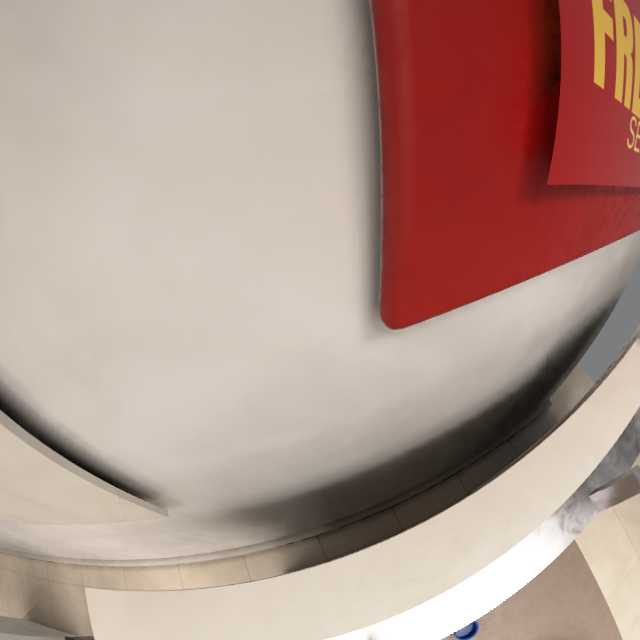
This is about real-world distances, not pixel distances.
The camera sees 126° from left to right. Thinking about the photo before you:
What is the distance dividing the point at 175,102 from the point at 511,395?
1.524 meters

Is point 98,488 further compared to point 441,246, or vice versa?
point 98,488

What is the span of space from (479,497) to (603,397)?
0.426m

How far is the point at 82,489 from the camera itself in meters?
0.388

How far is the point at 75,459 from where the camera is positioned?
1.373ft

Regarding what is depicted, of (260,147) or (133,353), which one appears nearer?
(260,147)

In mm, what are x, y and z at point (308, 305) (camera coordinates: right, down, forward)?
(-15, -19, 372)

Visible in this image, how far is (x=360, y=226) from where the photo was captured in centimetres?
32.0

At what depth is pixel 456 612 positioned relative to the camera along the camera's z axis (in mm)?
326

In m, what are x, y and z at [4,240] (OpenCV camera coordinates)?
(-0.331, -0.083, 0.165)

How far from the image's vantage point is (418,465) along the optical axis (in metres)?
1.300

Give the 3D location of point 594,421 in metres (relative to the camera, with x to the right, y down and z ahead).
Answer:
(0.607, 0.224, 0.409)

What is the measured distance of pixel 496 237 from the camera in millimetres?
336

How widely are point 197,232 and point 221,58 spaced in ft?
0.553

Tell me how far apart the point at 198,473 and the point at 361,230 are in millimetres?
641

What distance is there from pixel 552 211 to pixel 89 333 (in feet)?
2.266

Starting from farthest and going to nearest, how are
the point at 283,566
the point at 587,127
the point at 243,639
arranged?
1. the point at 283,566
2. the point at 243,639
3. the point at 587,127

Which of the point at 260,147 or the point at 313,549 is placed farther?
the point at 313,549

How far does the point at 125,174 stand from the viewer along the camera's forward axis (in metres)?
0.197

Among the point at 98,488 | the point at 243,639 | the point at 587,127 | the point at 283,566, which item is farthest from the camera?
the point at 283,566

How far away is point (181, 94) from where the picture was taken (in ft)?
0.563

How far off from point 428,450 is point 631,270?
5.490ft

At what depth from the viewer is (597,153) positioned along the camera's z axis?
9.61 inches
